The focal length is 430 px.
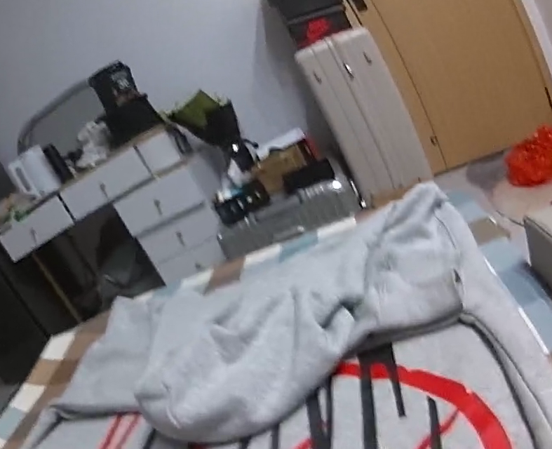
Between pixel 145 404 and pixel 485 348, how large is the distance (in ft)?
0.868

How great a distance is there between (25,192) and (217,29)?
103.9 cm

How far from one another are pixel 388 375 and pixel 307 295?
98mm

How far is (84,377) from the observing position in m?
0.475

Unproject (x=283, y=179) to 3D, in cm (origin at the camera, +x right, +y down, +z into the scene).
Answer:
(2.4, -14.2, 138.3)

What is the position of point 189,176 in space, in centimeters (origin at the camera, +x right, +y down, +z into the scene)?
(-30.5, -17.6, 153.2)

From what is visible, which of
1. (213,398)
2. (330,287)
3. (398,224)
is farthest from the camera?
(398,224)

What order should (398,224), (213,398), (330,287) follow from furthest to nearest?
(398,224), (330,287), (213,398)

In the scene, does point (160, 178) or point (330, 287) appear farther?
point (160, 178)

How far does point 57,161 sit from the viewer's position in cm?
157.1

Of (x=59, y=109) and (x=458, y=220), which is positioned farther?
(x=59, y=109)

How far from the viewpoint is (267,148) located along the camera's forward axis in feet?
5.561

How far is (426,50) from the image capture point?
1637 mm

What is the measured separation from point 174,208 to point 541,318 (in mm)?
1403

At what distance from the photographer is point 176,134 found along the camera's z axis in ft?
5.339

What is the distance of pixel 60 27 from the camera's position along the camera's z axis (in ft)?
5.470

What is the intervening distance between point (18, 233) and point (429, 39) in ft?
6.243

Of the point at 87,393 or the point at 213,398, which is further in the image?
the point at 87,393

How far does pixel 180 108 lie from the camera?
1.578 metres

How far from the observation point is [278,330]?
14.00 inches

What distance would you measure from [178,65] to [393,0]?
3.098ft

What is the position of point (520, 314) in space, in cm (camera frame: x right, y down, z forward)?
(19.2, 5.5, 29.0)

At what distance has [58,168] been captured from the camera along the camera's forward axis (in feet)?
5.170
